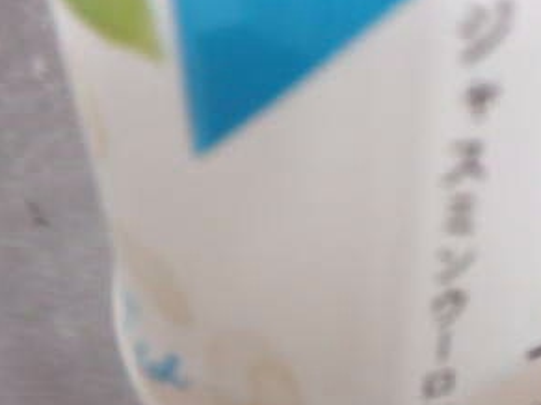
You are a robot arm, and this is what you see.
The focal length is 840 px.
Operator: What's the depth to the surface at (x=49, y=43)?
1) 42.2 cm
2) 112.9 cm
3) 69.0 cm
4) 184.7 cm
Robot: 1)
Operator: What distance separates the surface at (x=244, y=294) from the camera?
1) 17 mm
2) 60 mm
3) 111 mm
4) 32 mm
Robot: 2)
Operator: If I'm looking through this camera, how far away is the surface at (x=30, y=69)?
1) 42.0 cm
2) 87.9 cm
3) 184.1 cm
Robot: 1)
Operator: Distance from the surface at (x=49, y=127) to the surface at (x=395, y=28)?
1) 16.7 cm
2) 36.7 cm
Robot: 2)
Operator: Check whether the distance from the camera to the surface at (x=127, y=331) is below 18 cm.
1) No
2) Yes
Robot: 2)
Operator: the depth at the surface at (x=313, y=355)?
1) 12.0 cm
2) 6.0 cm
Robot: 2)
